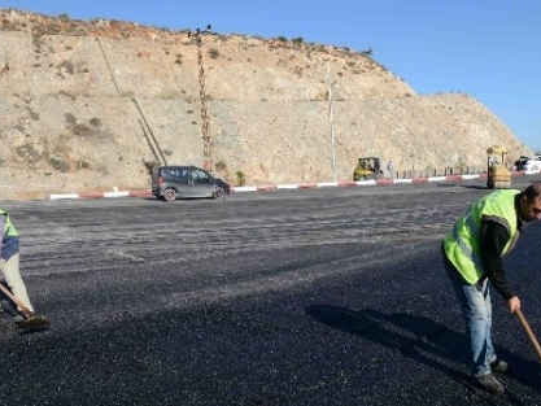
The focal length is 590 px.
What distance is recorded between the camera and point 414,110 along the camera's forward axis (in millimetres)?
59876

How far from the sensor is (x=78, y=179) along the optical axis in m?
37.4

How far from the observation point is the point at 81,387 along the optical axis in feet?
17.6

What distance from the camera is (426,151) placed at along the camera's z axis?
54.9 meters

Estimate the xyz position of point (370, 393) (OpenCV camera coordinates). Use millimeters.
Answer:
(840, 1602, 4884)

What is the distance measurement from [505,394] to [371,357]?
1361mm

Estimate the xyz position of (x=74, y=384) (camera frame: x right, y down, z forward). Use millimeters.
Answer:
(-1761, 1638, 5425)

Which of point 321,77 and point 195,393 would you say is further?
point 321,77

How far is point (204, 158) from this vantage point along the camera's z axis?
42890mm

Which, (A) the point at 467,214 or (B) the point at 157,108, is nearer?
(A) the point at 467,214

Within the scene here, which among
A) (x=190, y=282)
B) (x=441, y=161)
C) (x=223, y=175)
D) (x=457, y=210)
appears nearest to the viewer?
(x=190, y=282)

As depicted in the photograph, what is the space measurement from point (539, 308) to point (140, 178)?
1357 inches

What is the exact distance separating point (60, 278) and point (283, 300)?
4289mm

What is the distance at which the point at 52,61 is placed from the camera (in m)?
46.7

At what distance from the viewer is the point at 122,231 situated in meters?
16.0

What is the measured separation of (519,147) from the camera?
66.1 m

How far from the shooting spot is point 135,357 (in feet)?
19.9

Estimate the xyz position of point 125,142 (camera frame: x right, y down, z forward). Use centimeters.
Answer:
(-1013, -427, 4184)

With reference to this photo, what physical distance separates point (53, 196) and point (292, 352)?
26935mm

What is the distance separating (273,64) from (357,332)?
176 ft

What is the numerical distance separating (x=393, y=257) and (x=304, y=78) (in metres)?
49.0

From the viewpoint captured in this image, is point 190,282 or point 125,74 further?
point 125,74

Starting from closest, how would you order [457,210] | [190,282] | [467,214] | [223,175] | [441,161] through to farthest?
[467,214], [190,282], [457,210], [223,175], [441,161]
